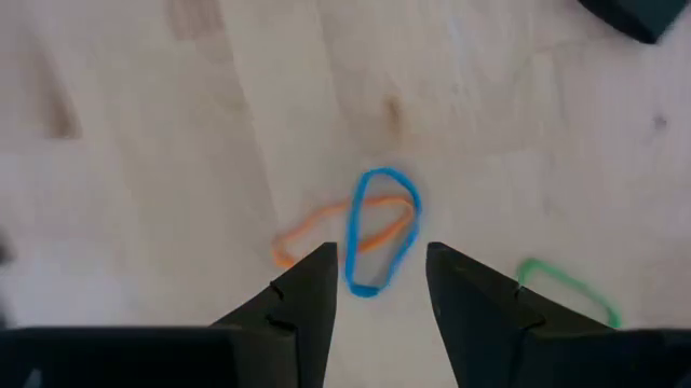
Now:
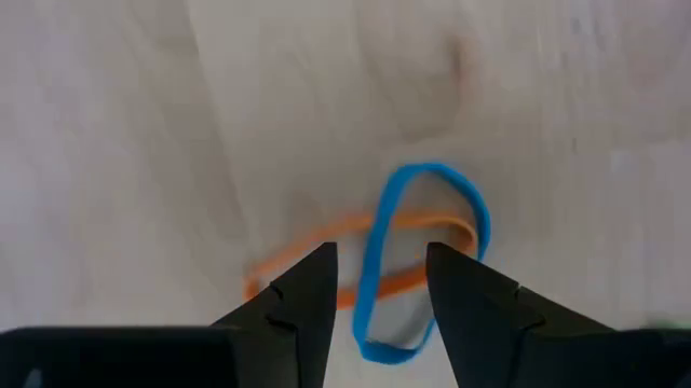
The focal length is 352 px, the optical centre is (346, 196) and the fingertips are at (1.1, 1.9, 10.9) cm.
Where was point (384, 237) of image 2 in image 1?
[359, 214]
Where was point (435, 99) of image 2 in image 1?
[383, 131]
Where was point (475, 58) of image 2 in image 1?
[403, 108]
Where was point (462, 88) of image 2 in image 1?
[399, 125]
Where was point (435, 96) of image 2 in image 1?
[383, 129]
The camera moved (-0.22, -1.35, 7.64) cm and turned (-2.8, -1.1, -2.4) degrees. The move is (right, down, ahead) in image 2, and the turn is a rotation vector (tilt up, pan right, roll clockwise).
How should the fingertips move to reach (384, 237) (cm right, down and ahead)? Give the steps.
Match in image 1: (359, 214)
Lens distortion: small
Without the rotation = (359, 214) rotated by (2.8, 1.1, 2.4) degrees = (365, 197)
Parallax in y = 197 - 237 = -40 px
Pixels from centre = 197 - 196 = 1 px
Depth = (focal length × move down - pixels from centre × move ahead) / parallax = (352 × (-1.35) - 1 × 7.64) / (-40) = (-475.2 - 7.64) / (-40) = -482.84 / (-40) = 12.1 cm
Right of the camera = (x - centre x) × depth / focal length = (384 - 346) × 12.1 / 352 = 1.3 cm
Down from the camera = (y - centre y) × depth / focal length = (237 - 196) × 12.1 / 352 = 1.4 cm
Offset = (right, down, depth) - fingertips = (1.3, 1.4, 12.1) - (1.1, 1.9, 10.9) = (0.2, -0.5, 1.2) cm
Between the fingers? maybe
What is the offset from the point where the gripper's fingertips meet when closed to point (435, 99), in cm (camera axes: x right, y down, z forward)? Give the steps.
Match in image 1: (383, 131)
Lens distortion: small
Without the rotation = (383, 131) rotated by (2.8, 1.1, 2.4) degrees = (393, 115)
Parallax in x = 393 - 435 = -42 px
Pixels from centre = 393 - 346 = 47 px
Depth = (focal length × move right - pixels from centre × move ahead) / parallax = (352 × (-0.22) - 47 × 7.64) / (-42) = (-77.44 - 359.08) / (-42) = -436.52 / (-42) = 10.4 cm
Right of the camera = (x - centre x) × depth / focal length = (435 - 346) × 10.4 / 352 = 2.6 cm
Down from the camera = (y - centre y) × depth / focal length = (99 - 196) × 10.4 / 352 = -2.9 cm
Offset = (right, down, depth) - fingertips = (2.6, -2.9, 10.4) - (1.1, 1.9, 10.9) = (1.5, -4.8, -0.5) cm
Between the fingers? no
